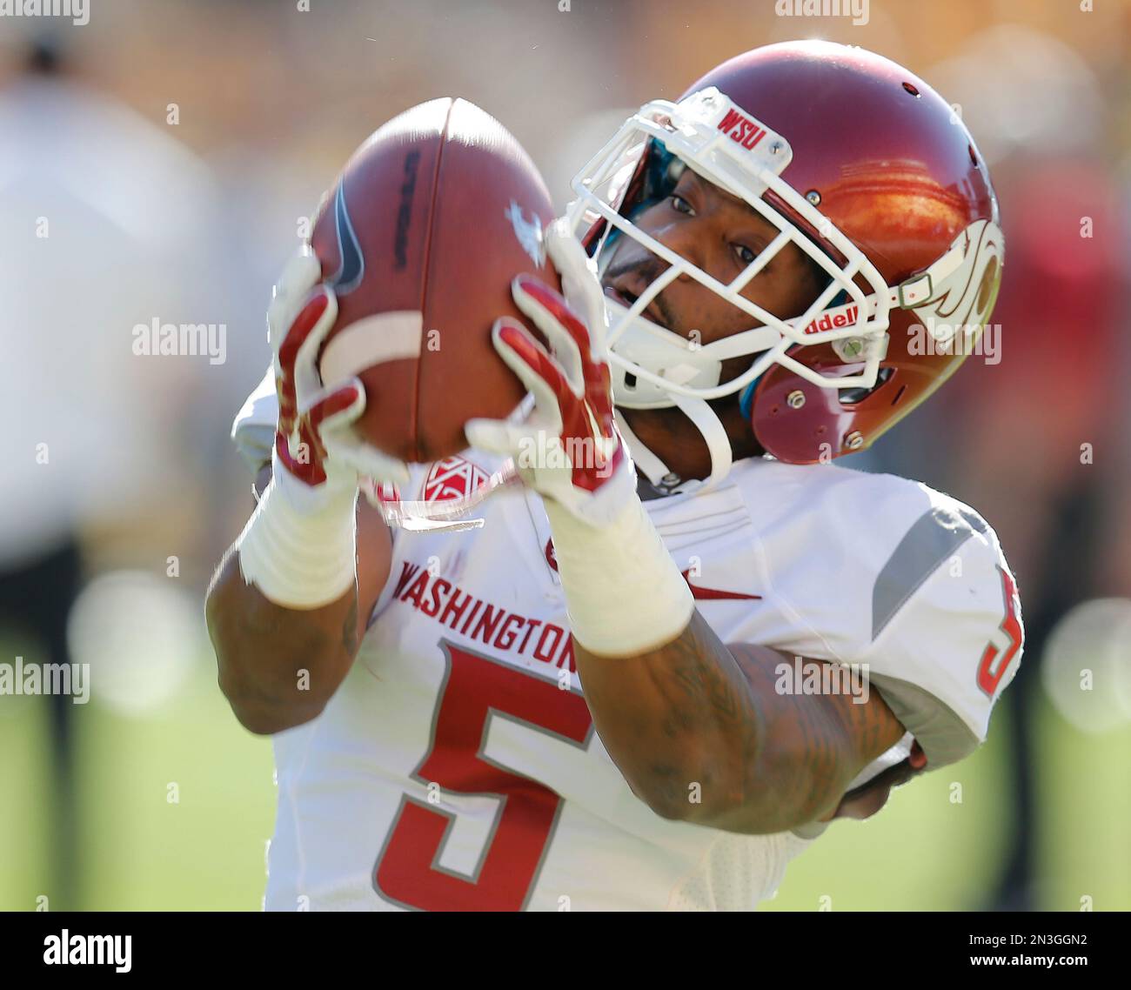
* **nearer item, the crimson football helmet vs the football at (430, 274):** The football
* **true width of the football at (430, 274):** 0.5 feet
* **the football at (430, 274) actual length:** 0.7 feet
